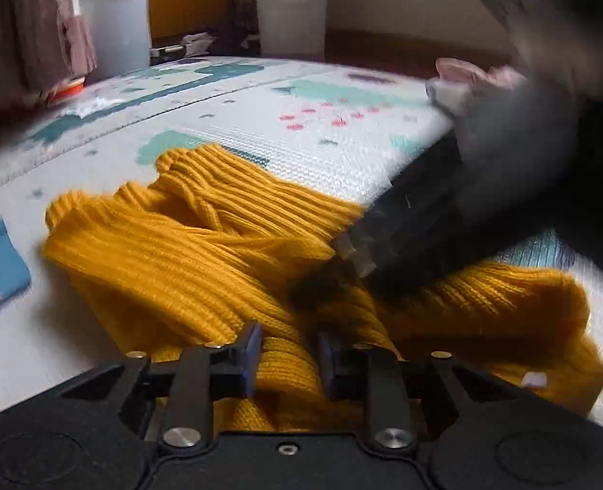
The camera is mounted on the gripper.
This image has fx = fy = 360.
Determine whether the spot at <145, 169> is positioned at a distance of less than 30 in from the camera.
Yep.
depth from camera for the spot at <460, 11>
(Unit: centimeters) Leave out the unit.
106.7
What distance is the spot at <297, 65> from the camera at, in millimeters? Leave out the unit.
923
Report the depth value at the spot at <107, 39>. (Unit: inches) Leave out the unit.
35.9
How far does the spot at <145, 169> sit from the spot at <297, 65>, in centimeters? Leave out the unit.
72.4
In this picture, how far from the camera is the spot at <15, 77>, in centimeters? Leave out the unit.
56.5
